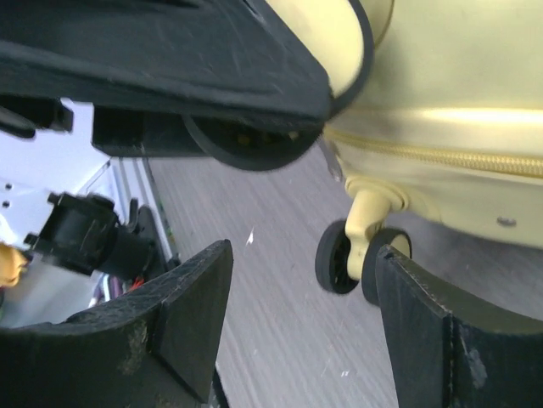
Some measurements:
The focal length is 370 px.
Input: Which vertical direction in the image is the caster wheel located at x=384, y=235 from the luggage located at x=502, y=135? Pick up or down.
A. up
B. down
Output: B. down
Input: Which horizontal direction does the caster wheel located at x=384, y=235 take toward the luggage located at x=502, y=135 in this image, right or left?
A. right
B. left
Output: A. right
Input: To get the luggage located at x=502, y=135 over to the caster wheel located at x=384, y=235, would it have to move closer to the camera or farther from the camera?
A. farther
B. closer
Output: A. farther
